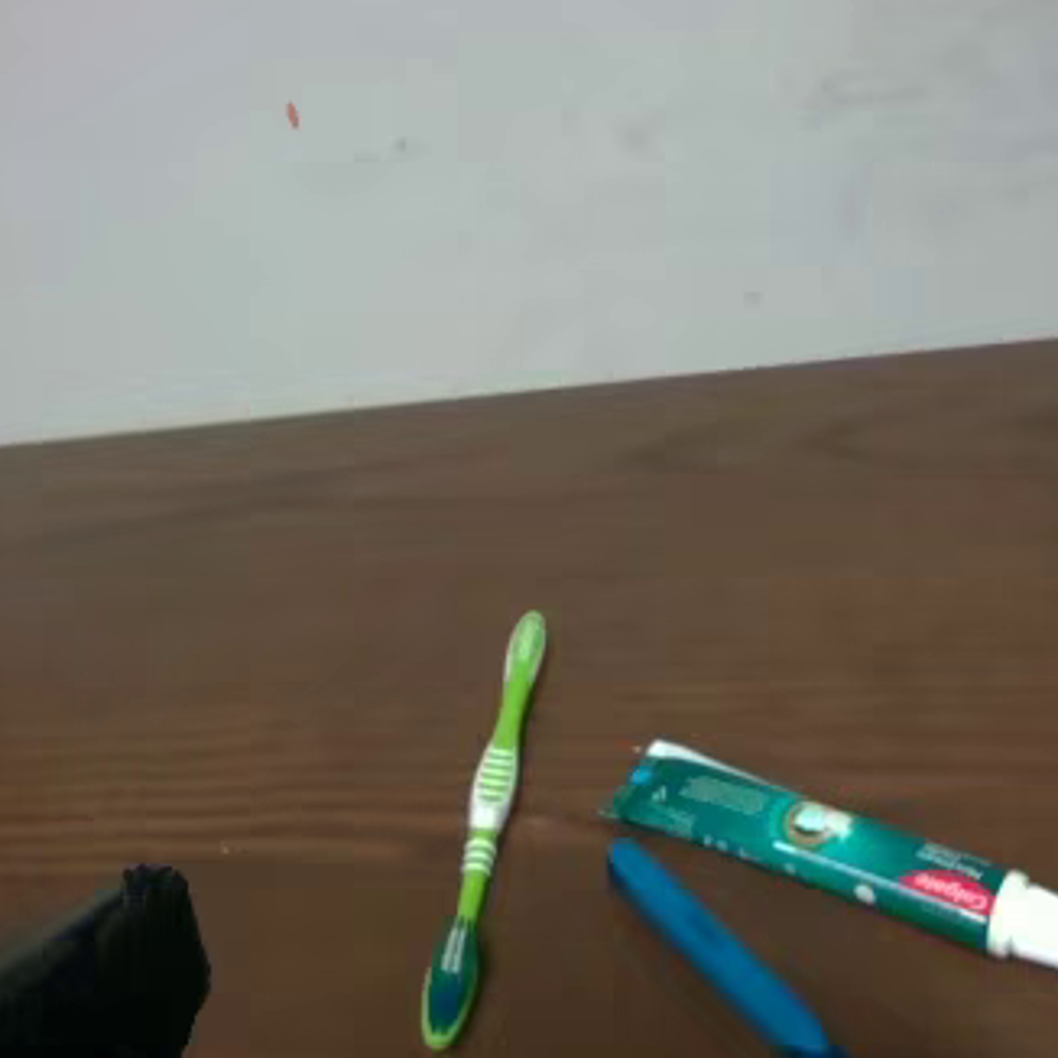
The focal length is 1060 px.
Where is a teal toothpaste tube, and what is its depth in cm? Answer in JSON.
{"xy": [689, 796], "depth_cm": 31.6}
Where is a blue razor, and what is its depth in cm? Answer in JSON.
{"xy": [676, 913], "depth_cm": 27.8}
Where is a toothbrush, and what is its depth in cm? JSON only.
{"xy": [452, 971], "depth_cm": 27.4}
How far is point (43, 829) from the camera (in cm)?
35.0
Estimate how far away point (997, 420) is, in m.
0.526
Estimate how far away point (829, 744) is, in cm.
34.4
